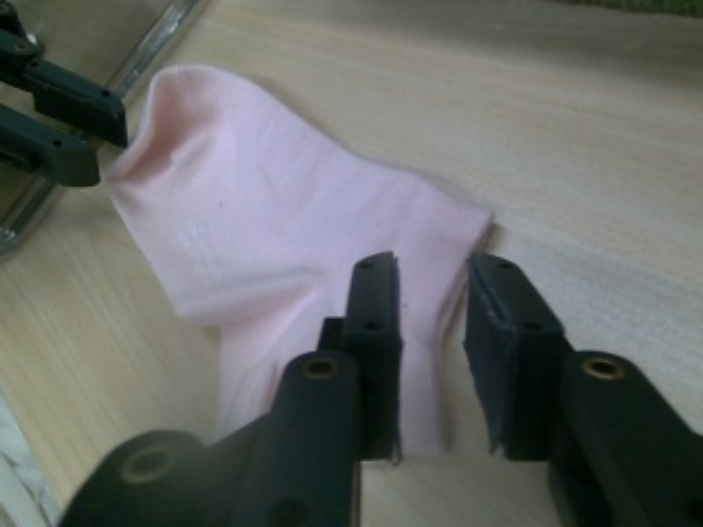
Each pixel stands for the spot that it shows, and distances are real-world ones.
the point at <313, 304> distance from the point at <442, 391>: 0.045 m
farther item, the point at <218, 152> vs the point at <629, 113>: the point at <218, 152>
depth offset the point at <99, 42> relative to the point at <143, 363>: 0.118 m
the point at <341, 161>/the point at <442, 391> closer to camera: the point at <442, 391>
viewer distance to the point at <313, 304>: 0.141 m
d(the point at <629, 113>, the point at <218, 152>): 0.149 m
